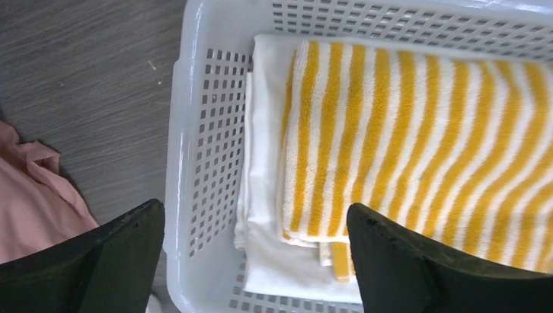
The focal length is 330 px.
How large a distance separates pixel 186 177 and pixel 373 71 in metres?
0.144

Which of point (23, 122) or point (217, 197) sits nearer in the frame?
point (217, 197)

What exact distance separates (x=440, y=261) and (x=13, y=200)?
356mm

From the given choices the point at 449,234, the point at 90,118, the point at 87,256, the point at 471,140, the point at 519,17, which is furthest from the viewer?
the point at 90,118

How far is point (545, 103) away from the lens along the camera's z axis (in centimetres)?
20.6

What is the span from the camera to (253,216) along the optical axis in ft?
1.025

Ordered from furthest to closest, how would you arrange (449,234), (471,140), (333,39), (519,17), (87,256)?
(449,234)
(333,39)
(471,140)
(519,17)
(87,256)

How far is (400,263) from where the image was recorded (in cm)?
9.4

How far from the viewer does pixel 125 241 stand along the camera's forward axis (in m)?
0.101

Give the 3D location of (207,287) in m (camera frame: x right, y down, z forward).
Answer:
(-0.059, 0.112, 0.274)

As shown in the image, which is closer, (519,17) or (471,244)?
(519,17)

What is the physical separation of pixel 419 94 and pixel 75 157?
0.337 metres

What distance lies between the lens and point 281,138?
0.289 meters

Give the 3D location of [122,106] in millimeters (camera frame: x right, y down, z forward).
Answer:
(-157, -51, 327)

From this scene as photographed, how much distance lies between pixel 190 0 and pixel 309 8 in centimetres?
7.7

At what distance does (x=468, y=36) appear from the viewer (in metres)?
0.223

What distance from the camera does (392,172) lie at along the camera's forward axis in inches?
9.42

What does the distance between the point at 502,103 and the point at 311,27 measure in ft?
0.446

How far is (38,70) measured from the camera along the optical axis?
1.066 ft

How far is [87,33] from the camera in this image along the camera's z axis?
31.2 cm

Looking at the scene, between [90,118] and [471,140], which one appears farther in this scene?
[90,118]

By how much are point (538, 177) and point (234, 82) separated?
226 mm

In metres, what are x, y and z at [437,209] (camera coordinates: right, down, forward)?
(0.123, 0.040, 0.256)
